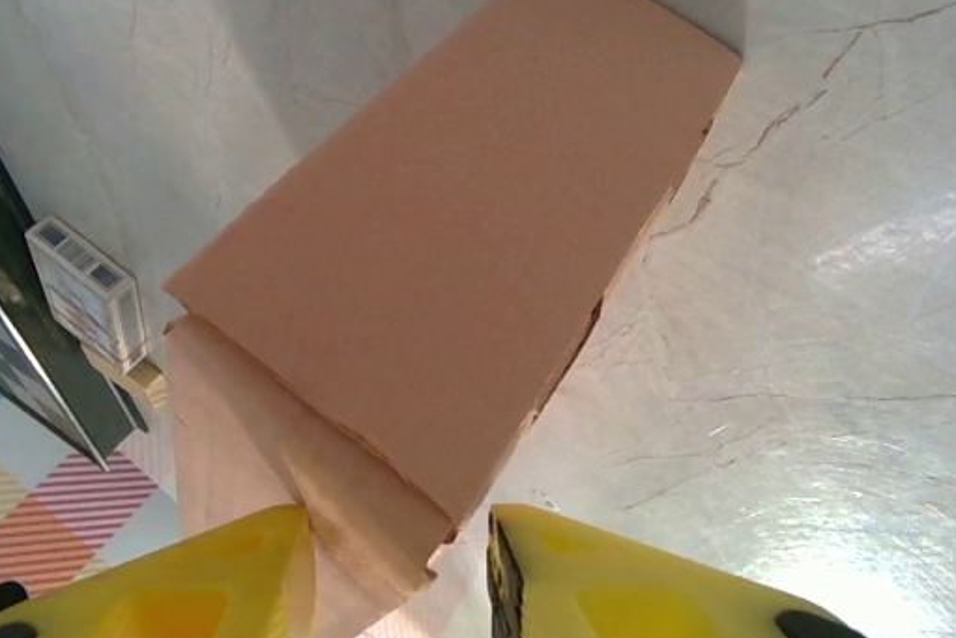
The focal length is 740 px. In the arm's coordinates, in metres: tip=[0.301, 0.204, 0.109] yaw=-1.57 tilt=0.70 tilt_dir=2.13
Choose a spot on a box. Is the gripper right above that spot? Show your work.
Box: pixel (401, 300)
Going straight down, the gripper lands at: (401, 541)
Offset right in the picture ~ -0.012 m
Offset up in the picture ~ 0.022 m
Picture right, in the arm's axes = (cos(yaw), sin(yaw)) = (cos(-1.57), sin(-1.57)) = (0.001, -1.000)
Picture up, in the arm's axes = (-sin(yaw), cos(yaw)) = (1.000, 0.001)
Move = offset right * picture right + offset up * picture up = -0.012 * (0.001, -1.000) + 0.022 * (1.000, 0.001) = (0.022, 0.012) m
Target = tip + move = (0.301, 0.204) + (0.022, 0.012) = (0.323, 0.216) m
Length of the move = sqrt(0.022**2 + 0.012**2) = 0.025 m
Lined up (within 0.02 m)? 0.025 >= 0.02, so no
